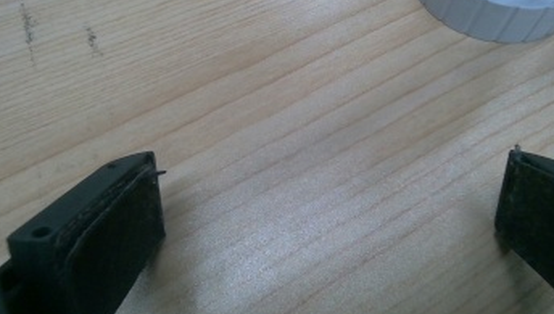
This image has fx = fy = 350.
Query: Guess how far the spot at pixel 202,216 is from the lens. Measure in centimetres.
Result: Somewhere near 9.8 cm.
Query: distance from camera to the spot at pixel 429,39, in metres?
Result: Looks like 0.120 m.
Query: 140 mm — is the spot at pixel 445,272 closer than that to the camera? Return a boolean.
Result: True
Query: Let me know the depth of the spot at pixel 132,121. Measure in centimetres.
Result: Estimated at 11.2 cm.
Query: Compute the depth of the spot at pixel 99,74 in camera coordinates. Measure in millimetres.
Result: Estimated at 120 mm.
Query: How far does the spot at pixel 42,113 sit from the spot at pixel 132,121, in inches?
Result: roughly 1.2 in
